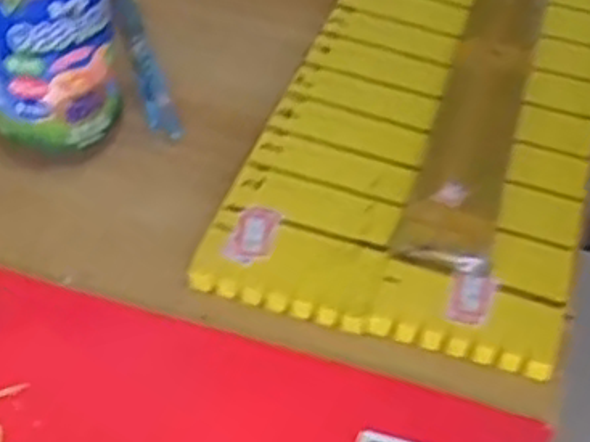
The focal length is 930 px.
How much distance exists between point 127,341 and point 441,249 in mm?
140

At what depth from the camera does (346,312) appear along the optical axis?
0.40m

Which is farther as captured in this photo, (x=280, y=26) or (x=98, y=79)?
(x=280, y=26)

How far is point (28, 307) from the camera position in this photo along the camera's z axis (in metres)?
0.40

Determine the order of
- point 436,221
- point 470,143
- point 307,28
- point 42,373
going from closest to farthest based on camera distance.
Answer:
1. point 42,373
2. point 436,221
3. point 470,143
4. point 307,28

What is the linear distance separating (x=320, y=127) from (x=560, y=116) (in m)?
0.13

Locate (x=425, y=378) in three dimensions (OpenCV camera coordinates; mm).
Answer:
(54, 65, 383)

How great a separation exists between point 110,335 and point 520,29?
299 millimetres

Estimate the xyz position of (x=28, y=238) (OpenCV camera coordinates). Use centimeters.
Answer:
(-11.9, 0.8, 43.2)

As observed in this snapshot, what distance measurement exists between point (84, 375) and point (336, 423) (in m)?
0.10

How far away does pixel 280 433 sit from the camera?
1.182ft

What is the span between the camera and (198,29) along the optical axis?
1.791ft

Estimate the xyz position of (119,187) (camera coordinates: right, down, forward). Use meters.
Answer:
(-0.083, -0.016, 0.452)

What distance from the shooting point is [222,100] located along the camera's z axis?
0.51 metres

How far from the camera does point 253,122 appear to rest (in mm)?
493

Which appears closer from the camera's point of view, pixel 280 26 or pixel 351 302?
pixel 351 302

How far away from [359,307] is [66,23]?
0.572ft

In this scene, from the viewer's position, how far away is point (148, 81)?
50.4 cm

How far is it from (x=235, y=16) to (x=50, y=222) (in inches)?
7.54

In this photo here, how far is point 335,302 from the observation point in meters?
0.40

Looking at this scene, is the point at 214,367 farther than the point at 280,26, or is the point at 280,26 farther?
the point at 280,26

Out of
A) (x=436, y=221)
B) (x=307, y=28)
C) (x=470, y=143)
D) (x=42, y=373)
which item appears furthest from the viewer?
(x=307, y=28)

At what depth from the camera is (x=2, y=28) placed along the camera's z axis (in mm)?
403
